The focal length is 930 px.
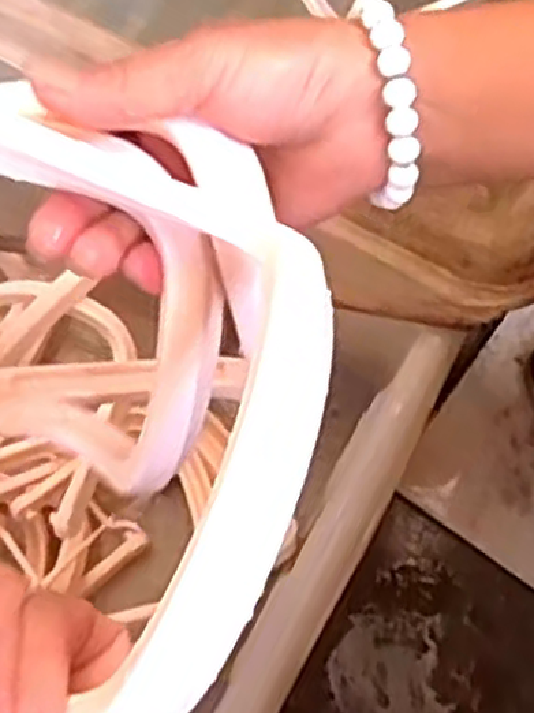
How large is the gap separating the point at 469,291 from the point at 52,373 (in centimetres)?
29.6

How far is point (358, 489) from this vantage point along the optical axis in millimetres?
610

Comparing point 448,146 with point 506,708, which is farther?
point 506,708

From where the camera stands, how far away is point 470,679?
2.525 ft

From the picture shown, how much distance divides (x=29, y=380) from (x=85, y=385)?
0.028m

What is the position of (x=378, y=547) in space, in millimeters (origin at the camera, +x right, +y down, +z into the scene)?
(95, 160, 798)

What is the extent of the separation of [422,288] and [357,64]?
12.93 inches

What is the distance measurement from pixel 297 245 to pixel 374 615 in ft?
1.857

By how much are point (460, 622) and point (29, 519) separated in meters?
0.361

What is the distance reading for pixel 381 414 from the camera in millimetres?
621

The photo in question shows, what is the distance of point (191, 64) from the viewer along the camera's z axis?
296 millimetres

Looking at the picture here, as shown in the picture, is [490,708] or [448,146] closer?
[448,146]

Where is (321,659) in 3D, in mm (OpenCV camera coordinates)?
(45, 244, 773)

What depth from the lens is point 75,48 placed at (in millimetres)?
673

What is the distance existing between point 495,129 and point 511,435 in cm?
54.1

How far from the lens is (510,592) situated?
2.563 feet

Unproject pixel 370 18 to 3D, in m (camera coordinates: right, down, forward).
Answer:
(0.036, -0.117, 0.312)

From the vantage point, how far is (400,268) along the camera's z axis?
62.2 cm

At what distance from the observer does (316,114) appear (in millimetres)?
307

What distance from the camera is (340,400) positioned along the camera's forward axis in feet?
2.718
